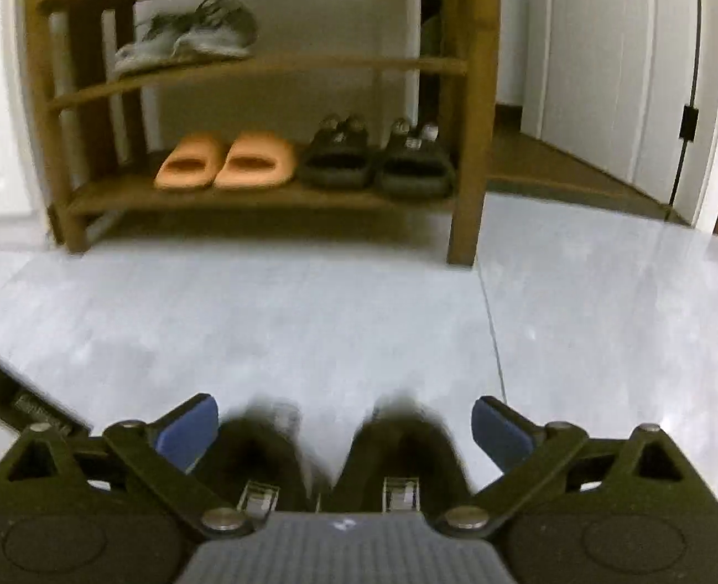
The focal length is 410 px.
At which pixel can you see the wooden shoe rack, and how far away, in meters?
(471, 93), 0.457 meters

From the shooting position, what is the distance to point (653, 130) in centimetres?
90.3

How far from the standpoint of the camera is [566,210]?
2.696ft

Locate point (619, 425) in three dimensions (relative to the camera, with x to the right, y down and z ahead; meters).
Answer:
(0.267, 0.135, 0.346)

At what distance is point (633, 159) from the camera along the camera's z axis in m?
1.00

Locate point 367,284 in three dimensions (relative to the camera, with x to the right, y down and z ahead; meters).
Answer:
(0.011, -0.010, 0.556)

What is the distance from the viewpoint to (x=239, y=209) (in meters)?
0.78

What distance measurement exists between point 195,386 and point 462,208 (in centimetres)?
40.1

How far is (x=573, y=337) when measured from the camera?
0.47 metres

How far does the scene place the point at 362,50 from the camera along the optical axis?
73.9 centimetres

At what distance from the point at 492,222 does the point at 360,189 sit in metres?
0.30

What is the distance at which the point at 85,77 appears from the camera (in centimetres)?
57.6

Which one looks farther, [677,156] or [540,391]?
[677,156]

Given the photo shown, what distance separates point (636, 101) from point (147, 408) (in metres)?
1.36

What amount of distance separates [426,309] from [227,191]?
0.33 metres

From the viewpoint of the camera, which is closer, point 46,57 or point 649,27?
point 46,57

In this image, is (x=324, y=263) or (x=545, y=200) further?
(x=545, y=200)

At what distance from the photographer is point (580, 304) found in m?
0.52
